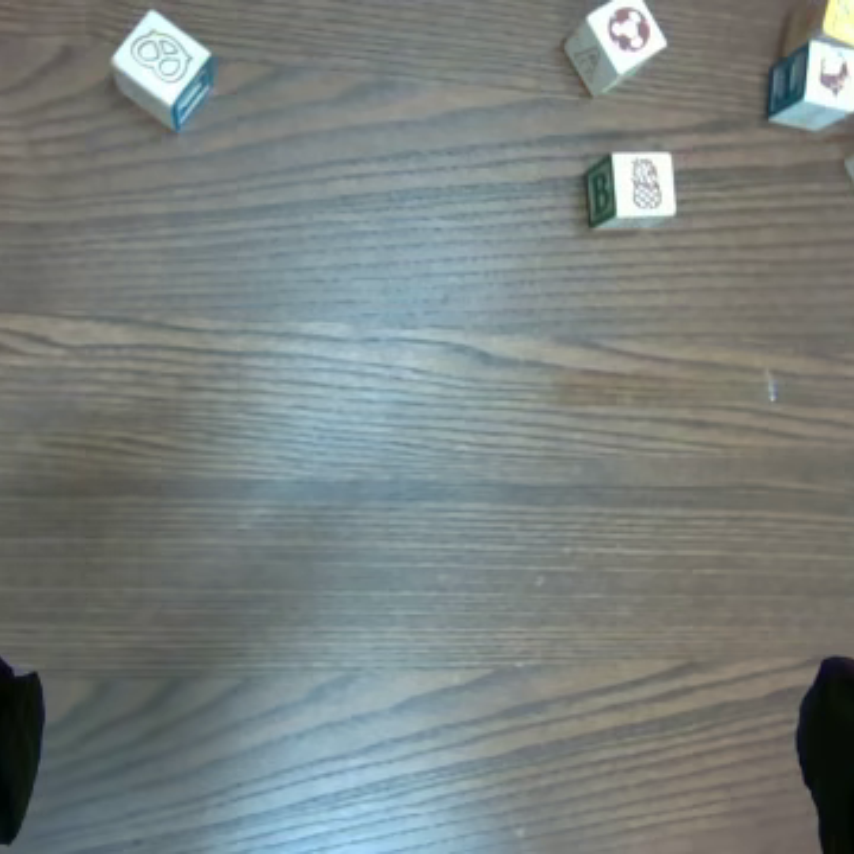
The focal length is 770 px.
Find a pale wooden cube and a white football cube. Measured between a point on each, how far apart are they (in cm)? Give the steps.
Pale wooden cube: pixel (629, 181), depth ≈ 35.8 cm
White football cube: pixel (819, 74), depth ≈ 37.7 cm
Difference in the image plane ≈ 11.7 cm
Depth difference = 37.7 − 35.8 = 1.9 cm
Distance = √(difference in the image plane² + depth difference²) = √(11.7² + 1.9²) = 11.9 cm
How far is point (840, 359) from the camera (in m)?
0.414
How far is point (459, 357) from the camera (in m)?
0.373
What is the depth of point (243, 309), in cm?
35.4
